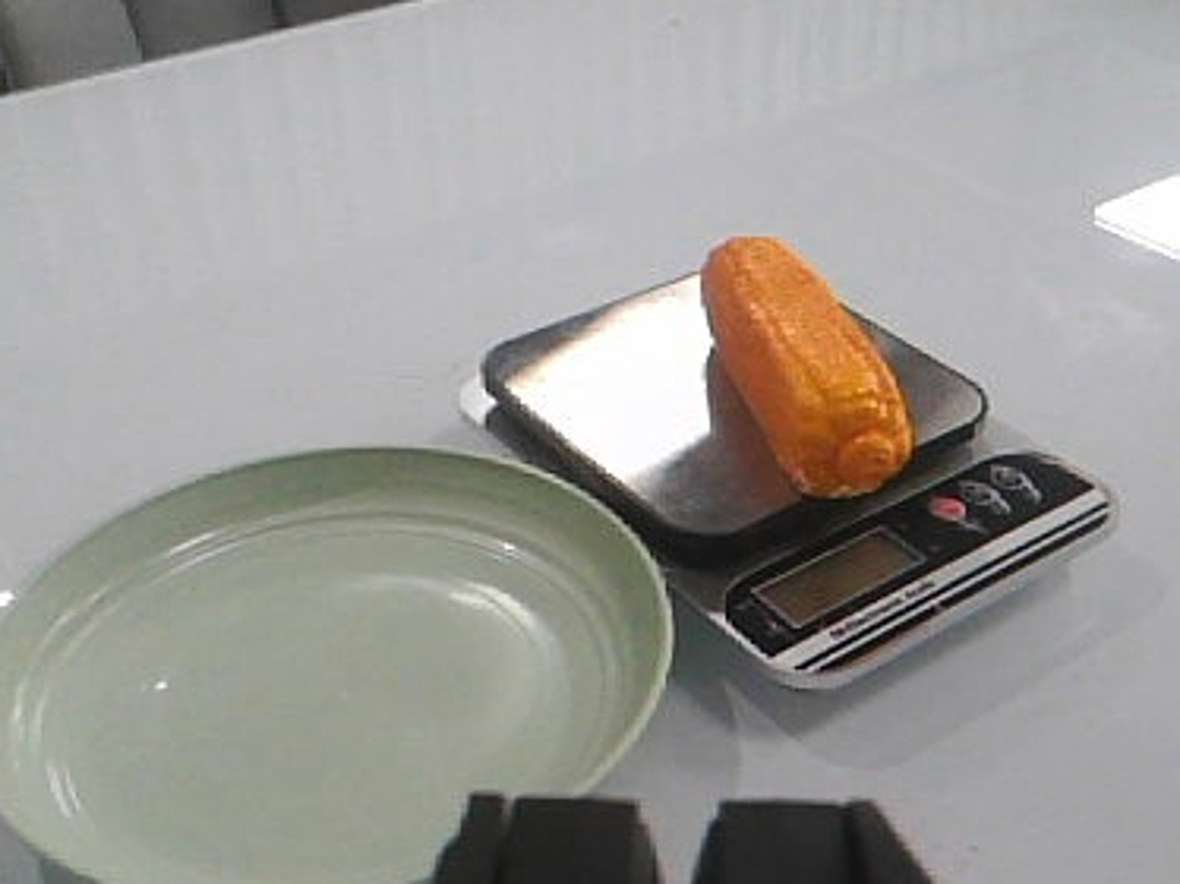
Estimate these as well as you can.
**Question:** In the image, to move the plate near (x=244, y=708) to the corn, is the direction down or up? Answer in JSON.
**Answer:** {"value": "up"}

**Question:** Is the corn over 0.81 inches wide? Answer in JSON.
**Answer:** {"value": true}

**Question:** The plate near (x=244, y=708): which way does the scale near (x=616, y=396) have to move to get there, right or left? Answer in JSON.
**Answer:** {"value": "left"}

